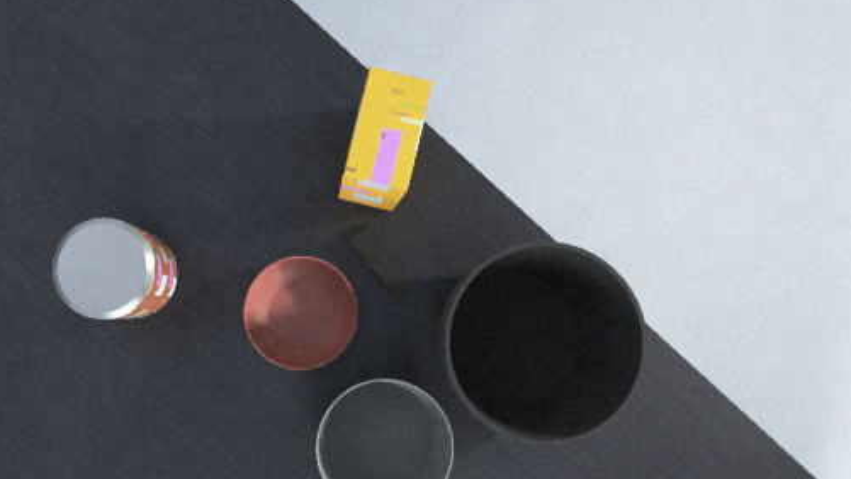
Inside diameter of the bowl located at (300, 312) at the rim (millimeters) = 82
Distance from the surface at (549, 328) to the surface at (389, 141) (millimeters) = 225
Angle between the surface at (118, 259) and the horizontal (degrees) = 0
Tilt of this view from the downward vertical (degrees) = 7
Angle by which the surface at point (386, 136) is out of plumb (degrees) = 90
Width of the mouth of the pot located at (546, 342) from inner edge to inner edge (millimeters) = 127
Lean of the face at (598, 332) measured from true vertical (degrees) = 11
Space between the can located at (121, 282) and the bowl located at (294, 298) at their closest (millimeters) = 55
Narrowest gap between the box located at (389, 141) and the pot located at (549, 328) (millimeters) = 68
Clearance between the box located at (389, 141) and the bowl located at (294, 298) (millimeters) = 50
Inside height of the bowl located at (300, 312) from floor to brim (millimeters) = 23
